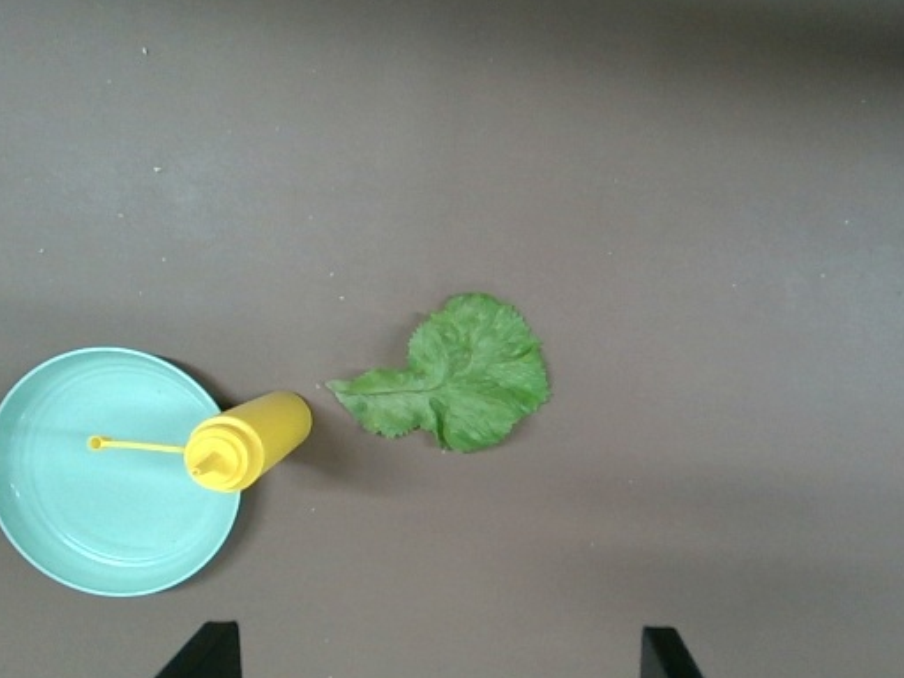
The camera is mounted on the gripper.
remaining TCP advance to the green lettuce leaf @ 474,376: 38.5 centimeters
